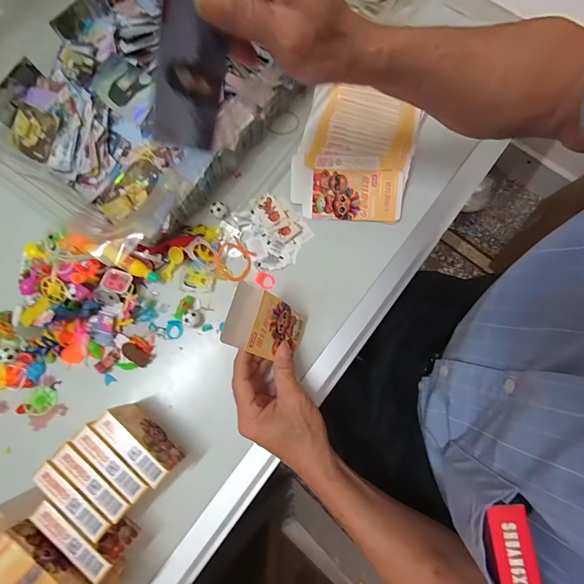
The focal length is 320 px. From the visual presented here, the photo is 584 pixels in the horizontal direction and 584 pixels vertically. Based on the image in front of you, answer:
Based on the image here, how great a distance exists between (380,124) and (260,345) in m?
0.335

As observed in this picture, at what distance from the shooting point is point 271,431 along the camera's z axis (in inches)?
12.50

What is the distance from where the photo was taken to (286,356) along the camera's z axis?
14.10 inches

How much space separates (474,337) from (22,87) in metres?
0.626

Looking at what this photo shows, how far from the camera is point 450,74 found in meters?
0.270

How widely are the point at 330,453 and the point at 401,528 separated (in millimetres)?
93

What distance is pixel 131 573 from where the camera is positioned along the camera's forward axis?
0.352 m

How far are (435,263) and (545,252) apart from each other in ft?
3.199

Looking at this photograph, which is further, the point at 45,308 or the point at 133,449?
the point at 45,308

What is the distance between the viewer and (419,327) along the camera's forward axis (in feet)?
1.725

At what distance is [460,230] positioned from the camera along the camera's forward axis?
3.953 ft

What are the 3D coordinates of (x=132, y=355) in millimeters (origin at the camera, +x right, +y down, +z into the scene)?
(-199, 79, 401)

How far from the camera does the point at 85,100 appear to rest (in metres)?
0.405

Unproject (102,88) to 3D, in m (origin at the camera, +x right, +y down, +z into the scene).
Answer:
(-0.237, -0.255, 0.404)

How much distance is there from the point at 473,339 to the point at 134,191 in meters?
0.407

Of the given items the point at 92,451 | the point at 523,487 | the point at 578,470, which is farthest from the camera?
the point at 92,451

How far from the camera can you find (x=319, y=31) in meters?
0.216

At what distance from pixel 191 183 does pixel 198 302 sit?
0.147 meters

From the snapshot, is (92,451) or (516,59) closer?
(516,59)

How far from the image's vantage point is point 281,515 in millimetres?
892

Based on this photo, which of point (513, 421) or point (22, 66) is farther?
point (22, 66)

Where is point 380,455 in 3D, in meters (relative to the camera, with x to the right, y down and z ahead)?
(0.123, 0.227, 0.447)

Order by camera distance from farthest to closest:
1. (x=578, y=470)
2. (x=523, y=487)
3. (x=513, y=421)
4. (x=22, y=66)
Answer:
1. (x=22, y=66)
2. (x=513, y=421)
3. (x=523, y=487)
4. (x=578, y=470)
